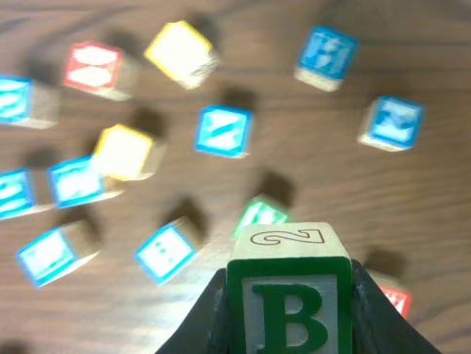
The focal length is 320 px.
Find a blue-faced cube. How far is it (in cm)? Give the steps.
Pixel: (224, 129)
Edges: (198, 126), (249, 135)
Span in pixels = sqrt((249 - 198)**2 + (135 - 126)**2) = 52 px
Physical span ~ 3.5 cm
Distance = focal length * physical span / span in pixels = 320 * 3.5 / 52 = 21.5 cm
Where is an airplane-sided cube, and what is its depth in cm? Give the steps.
Pixel: (19, 102)
Edges: (15, 124), (21, 76)
Span in pixels = sqrt((21 - 15)**2 + (124 - 76)**2) = 48 px
Physical span ~ 3.4 cm
Distance = focal length * physical span / span in pixels = 320 * 3.4 / 48 = 22.7 cm
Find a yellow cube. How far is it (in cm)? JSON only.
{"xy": [130, 151], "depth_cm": 22.1}
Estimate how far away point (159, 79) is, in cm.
25.0
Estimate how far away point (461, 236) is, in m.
0.24
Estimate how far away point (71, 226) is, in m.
0.24
